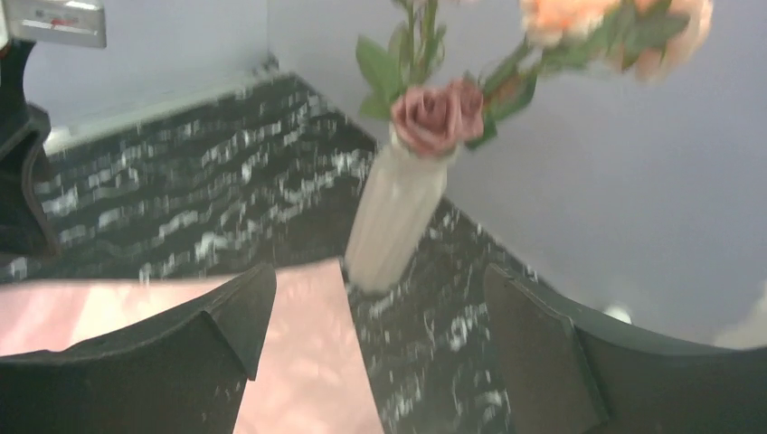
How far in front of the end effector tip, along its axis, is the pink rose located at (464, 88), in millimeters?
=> It's 179mm.
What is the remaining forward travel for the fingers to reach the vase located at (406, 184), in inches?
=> That'd be 7.2in.
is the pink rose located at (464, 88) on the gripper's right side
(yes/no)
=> yes
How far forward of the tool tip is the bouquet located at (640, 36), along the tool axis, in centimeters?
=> Looks like 18.1cm.
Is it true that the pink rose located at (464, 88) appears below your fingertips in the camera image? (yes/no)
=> No.
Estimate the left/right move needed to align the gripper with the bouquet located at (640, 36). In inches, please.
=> 7.0in to the right.
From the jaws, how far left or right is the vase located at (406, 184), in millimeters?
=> It's 25mm to the right.
